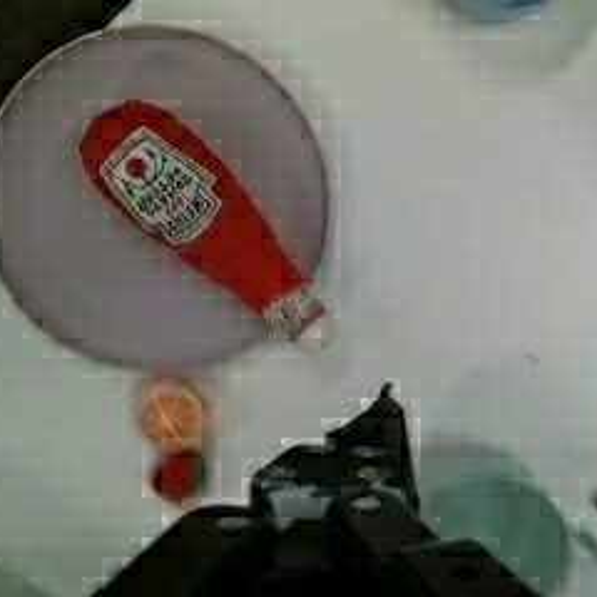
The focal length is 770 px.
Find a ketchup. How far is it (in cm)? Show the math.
Pixel: (197, 225)
Edge pixels: (100, 115), (311, 326)
Size in pixels = √((311 - 100)² + (326 - 115)²) = 298 px
True size ≈ 19.1 cm
Depth = focal length × true size / size in pixels = 770 × 19.1 / 298 = 49.4 cm
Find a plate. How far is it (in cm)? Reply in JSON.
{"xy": [48, 262], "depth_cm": 52.7}
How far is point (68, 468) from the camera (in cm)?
53.6
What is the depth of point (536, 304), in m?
0.547
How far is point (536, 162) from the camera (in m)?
0.550
